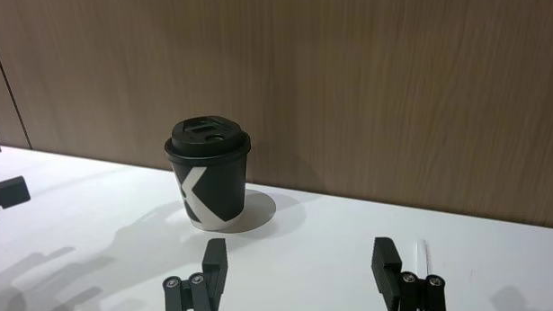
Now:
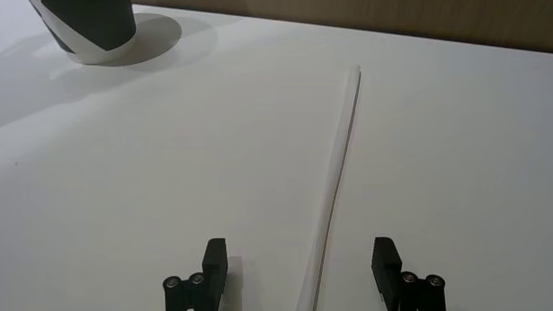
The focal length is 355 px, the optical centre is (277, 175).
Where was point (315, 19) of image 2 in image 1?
[379, 198]
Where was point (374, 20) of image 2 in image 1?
[428, 201]
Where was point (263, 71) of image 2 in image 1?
[345, 241]
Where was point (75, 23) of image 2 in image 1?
[209, 203]
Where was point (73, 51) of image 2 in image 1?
[199, 221]
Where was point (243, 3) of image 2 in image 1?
[322, 184]
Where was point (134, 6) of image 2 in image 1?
hidden
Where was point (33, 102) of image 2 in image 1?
[169, 259]
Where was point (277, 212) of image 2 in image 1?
out of view
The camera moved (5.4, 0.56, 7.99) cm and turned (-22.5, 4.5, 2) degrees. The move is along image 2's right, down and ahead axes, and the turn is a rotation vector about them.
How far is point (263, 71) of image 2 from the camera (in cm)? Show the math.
Same point in image 1: (345, 241)
Lens distortion: small
Corrected for the turn = (345, 241) rotated by (22.5, -4.5, -2) degrees = (316, 98)
Disparity in x = 316 - 263 = 53 px
Pixels from centre = 316 - 277 = 39 px
Depth = (focal length × move right - pixels from centre × move ahead) / disparity = (355 × 5.4 - 39 × 7.99) / 53 = (1917 - 311.61) / 53 = 1605.39 / 53 = 30.3 cm
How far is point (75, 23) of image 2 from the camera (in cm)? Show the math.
Same point in image 1: (209, 203)
Lens distortion: small
Corrected for the turn = (209, 203) rotated by (22.5, -4.5, -2) degrees = (174, 62)
Disparity in x = 174 - 75 = 99 px
Pixels from centre = 174 - 277 = -103 px
Depth = (focal length × move right - pixels from centre × move ahead) / disparity = (355 × 5.4 - (-103) × 7.99) / 99 = (1917 - (-822.97)) / 99 = 2739.97 / 99 = 27.7 cm
